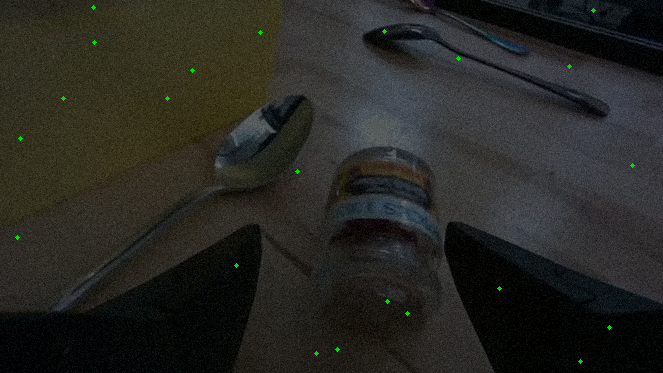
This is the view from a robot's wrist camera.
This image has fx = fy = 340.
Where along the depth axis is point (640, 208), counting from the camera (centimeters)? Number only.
17.3
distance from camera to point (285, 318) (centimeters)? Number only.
12.1
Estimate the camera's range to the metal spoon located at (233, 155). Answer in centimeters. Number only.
15.8
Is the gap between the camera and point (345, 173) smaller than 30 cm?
Yes.
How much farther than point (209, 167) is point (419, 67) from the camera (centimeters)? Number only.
10.6
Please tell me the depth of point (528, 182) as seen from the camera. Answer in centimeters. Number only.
18.2
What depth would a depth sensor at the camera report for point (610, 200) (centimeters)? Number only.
17.6
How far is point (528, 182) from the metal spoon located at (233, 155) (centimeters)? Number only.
15.5
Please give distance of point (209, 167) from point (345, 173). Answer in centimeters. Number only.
8.3
